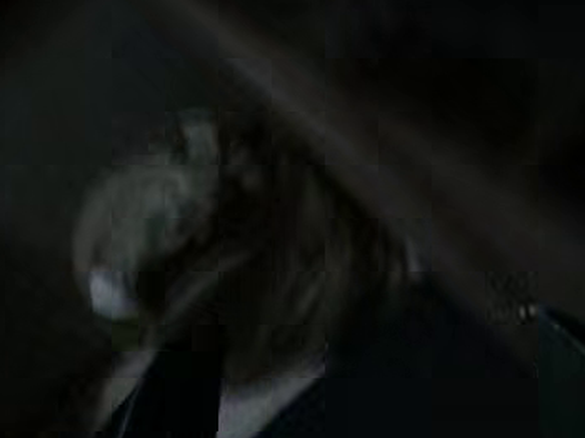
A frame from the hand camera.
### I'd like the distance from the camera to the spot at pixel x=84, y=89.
around 0.891 metres

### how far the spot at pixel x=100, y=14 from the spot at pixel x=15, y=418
around 0.532 metres

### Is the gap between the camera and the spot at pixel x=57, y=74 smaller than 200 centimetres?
yes

